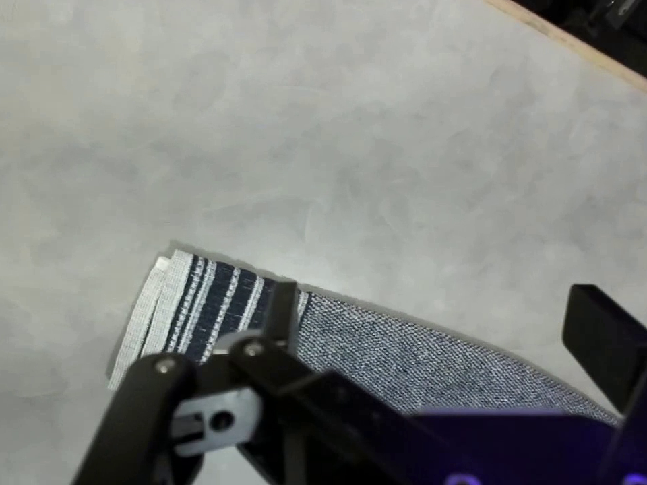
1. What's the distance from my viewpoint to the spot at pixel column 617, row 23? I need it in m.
Approximately 0.391 m.
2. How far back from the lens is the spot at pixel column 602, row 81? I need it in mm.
Around 418 mm.
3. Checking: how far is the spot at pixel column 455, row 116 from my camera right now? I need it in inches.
Maybe 15.6 in.
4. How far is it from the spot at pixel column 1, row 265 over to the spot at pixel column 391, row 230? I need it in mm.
I get 293 mm.
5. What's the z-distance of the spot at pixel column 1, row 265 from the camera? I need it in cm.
That's 36.4 cm.
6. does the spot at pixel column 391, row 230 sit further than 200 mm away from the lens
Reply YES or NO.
YES
